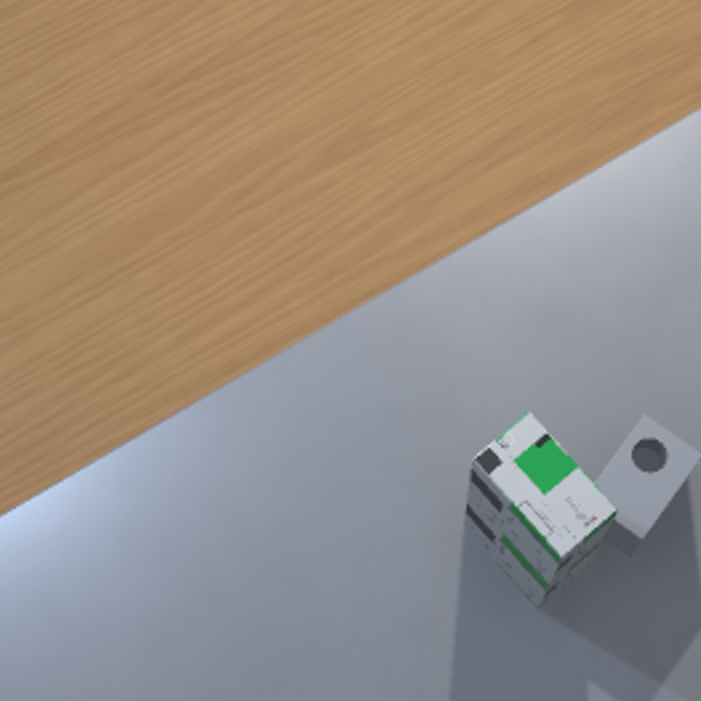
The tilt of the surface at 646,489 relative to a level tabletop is 0 degrees.
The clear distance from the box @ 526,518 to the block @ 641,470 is 1.5 cm.
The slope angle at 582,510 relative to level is 0 degrees.
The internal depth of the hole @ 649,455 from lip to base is 2.2 cm.
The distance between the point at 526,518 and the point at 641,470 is 14.1 cm.
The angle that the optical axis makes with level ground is 72 degrees.
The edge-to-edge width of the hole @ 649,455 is 2.1 cm.
